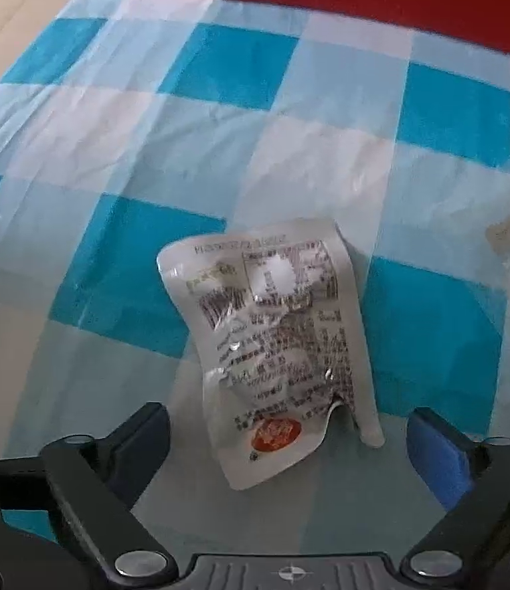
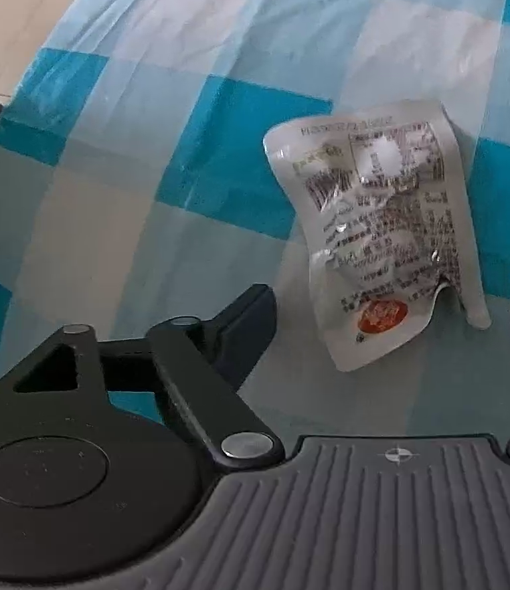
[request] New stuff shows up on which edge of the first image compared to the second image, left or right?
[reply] right
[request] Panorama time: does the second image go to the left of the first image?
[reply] yes
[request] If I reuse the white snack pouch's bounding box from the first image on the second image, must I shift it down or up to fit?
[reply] up
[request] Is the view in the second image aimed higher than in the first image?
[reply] no
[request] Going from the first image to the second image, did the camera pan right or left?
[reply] left
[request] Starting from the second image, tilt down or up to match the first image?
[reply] up
